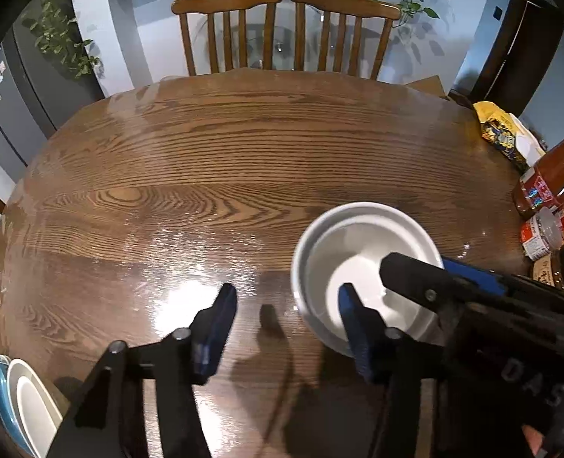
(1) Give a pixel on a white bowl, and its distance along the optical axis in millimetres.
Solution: <365, 256>, 131 millimetres
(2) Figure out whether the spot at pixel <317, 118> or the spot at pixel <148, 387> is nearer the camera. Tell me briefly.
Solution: the spot at pixel <148, 387>
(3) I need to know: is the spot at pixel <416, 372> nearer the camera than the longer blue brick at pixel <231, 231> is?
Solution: There isn't a longer blue brick in this view.
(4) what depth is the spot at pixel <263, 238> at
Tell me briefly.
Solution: Approximately 173 millimetres.
